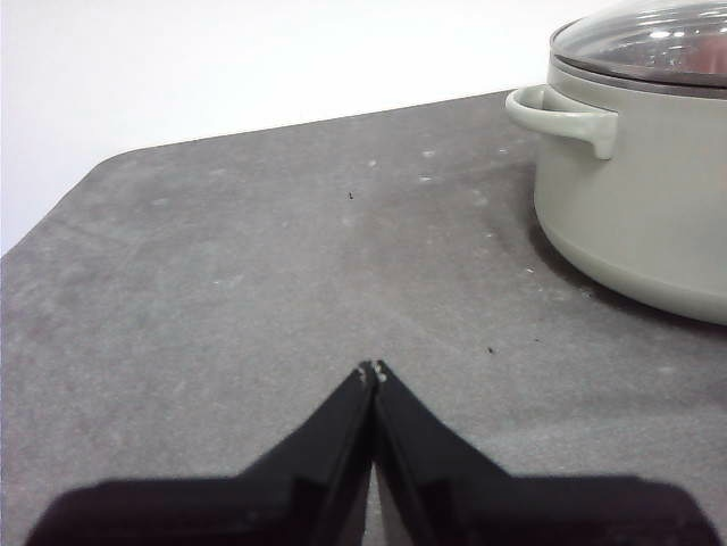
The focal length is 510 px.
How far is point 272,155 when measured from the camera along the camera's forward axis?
2.152ft

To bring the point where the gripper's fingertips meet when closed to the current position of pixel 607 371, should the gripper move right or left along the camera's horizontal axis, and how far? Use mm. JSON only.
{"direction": "right", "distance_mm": 127}

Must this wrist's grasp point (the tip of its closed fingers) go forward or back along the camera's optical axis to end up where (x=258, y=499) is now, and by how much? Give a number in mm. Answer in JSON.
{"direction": "back", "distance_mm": 78}

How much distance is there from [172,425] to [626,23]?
405 millimetres

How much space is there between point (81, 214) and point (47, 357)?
26.4 cm

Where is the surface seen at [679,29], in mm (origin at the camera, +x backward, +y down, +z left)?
(-374, -177, -223)

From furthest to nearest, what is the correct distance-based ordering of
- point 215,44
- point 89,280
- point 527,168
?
point 215,44 → point 527,168 → point 89,280

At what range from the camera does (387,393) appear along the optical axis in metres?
0.110

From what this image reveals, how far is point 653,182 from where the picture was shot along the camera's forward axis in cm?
25.9

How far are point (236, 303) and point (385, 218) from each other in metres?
0.158

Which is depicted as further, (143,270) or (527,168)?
(527,168)

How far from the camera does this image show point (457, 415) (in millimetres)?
267

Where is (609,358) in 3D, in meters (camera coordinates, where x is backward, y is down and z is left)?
(-0.286, 0.047, -0.131)

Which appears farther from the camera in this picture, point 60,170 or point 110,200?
point 60,170

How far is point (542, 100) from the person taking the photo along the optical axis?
31.6 cm

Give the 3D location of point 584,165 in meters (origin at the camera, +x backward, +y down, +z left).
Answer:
(-0.289, -0.060, -0.119)

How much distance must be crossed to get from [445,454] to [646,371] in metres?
0.234

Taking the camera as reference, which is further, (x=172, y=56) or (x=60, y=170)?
(x=60, y=170)

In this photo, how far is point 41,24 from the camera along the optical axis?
0.660 m

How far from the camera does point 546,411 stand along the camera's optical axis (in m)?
0.262

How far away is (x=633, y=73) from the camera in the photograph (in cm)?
25.2

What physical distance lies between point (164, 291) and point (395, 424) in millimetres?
356

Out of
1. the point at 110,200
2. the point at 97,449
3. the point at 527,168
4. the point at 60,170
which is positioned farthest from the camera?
the point at 60,170

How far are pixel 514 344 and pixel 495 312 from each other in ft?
0.106

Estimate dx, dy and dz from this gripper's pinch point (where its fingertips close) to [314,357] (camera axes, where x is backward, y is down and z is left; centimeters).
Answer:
(-18.8, 2.5, 3.6)

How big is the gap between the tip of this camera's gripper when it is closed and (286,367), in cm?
19.2

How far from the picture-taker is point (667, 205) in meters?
0.258
